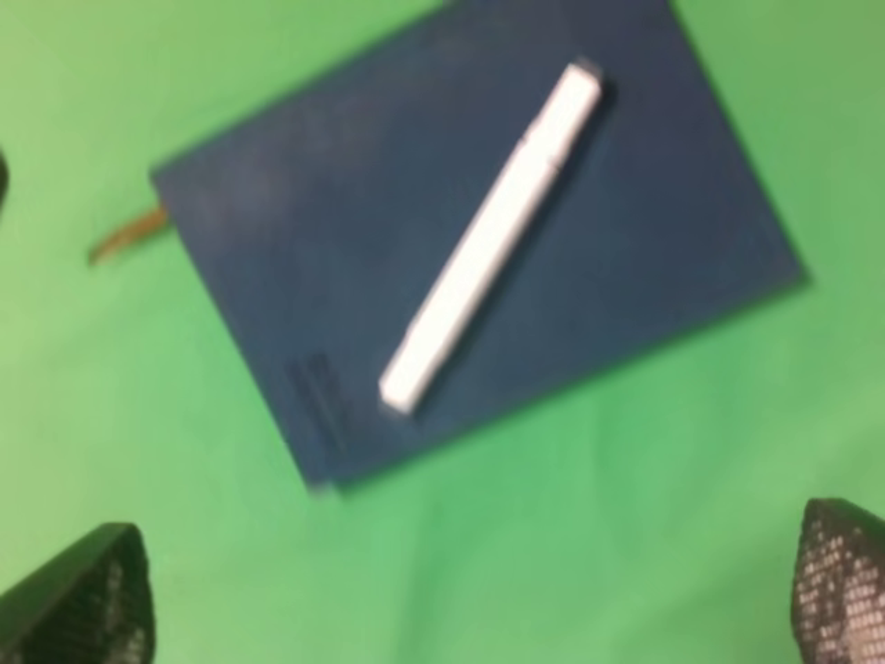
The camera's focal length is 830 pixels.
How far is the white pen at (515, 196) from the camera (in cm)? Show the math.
True size ≈ 15.1 cm
Endpoints: (390, 407), (591, 70)
Size in the image = √((591 - 390)² + (407 - 70)²) = 392 px
Distance from the camera = focal length × true size / size in the image = 830 × 15.1 / 392 = 32.0 cm
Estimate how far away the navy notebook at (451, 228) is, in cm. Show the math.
True size ≈ 21.3 cm
Endpoints: (234, 338), (715, 96)
Size in the image = √((715 - 234)² + (338 - 96)²) = 538 px
Distance from the camera = focal length × true size / size in the image = 830 × 21.3 / 538 = 32.9 cm
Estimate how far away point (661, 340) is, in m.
0.325
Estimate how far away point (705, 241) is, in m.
0.303
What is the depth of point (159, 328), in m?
0.369
